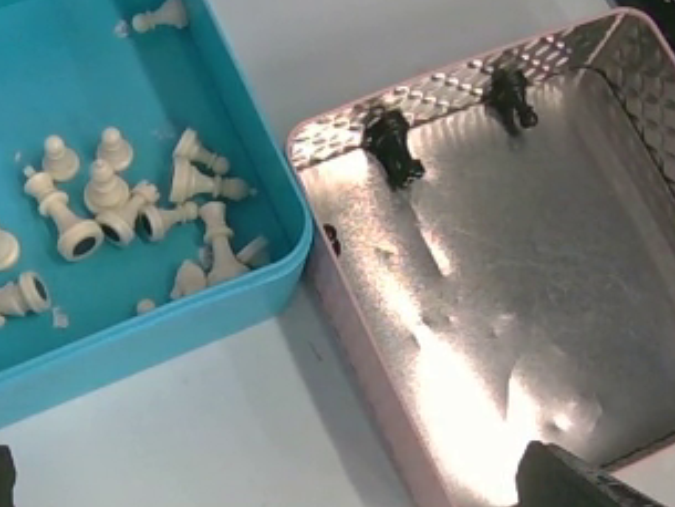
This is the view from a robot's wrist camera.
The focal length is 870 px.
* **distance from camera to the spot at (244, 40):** 40.9cm
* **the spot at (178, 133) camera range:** 38.6cm
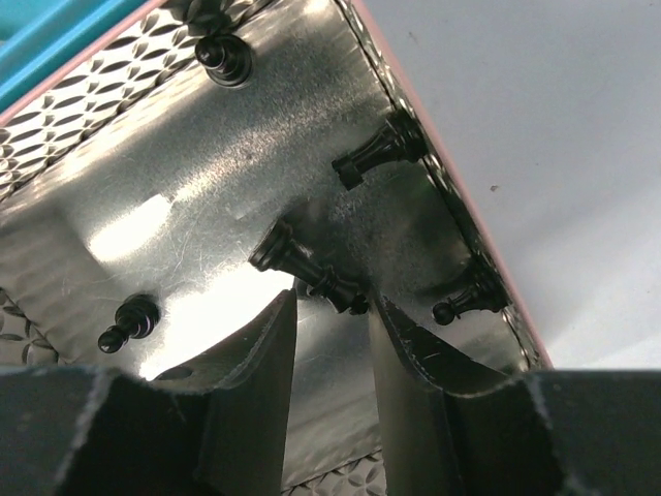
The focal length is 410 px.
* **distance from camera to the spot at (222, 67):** 12.4cm
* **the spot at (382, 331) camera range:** 10.3cm
